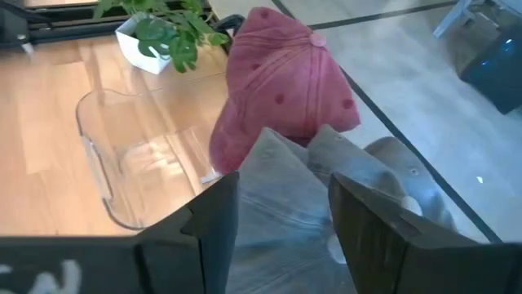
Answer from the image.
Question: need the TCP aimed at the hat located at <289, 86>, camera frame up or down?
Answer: Up

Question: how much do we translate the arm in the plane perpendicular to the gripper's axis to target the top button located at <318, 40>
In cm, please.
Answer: Right: 4.7 centimeters, up: 6.2 centimeters

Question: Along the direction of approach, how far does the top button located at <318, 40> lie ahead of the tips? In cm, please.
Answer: 19.3 centimeters

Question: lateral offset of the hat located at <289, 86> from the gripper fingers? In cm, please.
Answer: Right: 1.7 centimeters

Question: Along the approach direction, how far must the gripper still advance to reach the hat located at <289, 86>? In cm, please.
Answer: 17.3 centimeters

